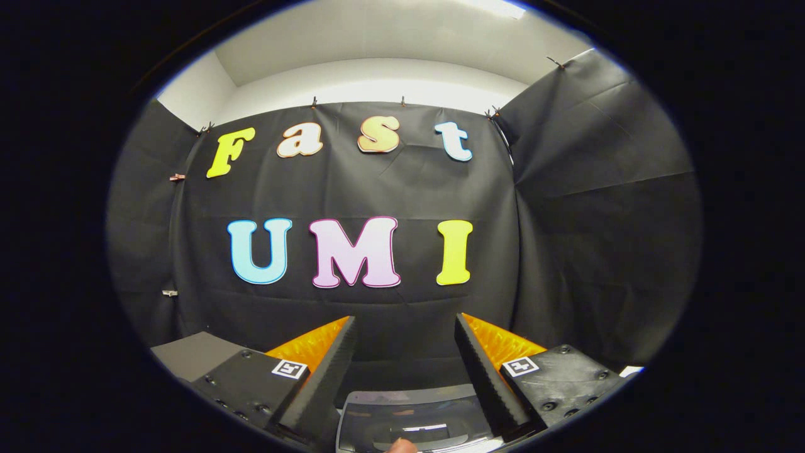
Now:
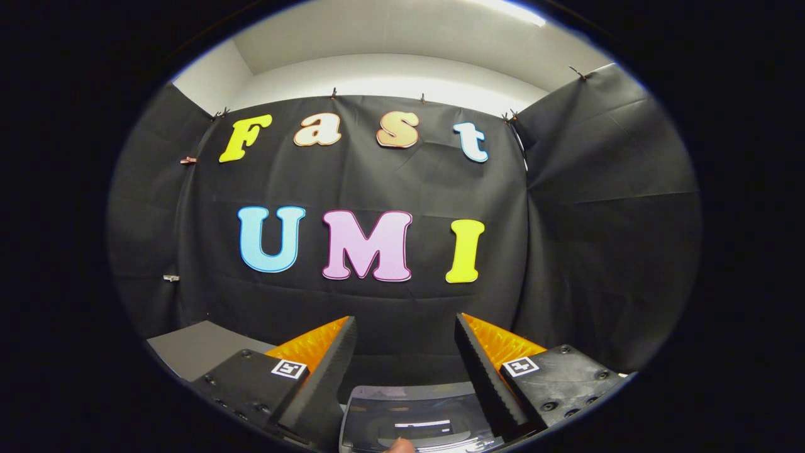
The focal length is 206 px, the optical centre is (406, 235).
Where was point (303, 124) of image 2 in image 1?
[285, 136]
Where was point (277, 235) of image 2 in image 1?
[266, 247]
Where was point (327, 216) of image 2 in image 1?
[313, 226]
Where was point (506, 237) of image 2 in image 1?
[496, 235]
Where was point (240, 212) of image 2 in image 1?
[229, 227]
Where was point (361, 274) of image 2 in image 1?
[350, 282]
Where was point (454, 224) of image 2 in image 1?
[441, 225]
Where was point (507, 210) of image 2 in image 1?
[495, 208]
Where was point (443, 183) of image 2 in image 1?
[427, 185]
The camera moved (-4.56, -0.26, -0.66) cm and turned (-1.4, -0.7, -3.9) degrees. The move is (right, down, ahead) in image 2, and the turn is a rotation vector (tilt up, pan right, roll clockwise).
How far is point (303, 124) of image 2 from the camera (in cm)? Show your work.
Match in image 1: (285, 136)
Lens distortion: too large to triangulate
Estimated depth ≈ 79.6 cm
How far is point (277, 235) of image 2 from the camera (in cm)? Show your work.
Match in image 1: (266, 247)
Lens distortion: too large to triangulate
Estimated depth ≈ 74.9 cm
